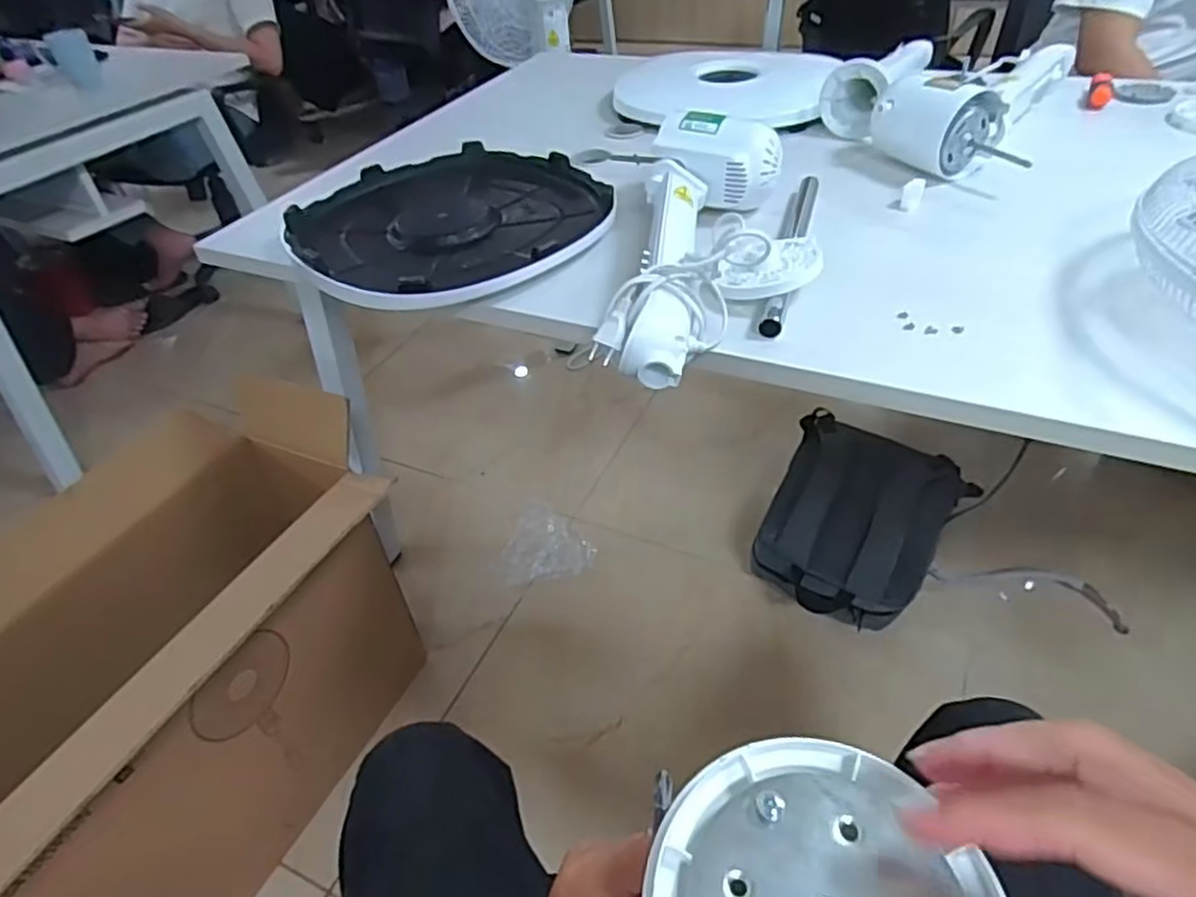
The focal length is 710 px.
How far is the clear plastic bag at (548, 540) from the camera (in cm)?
154.8
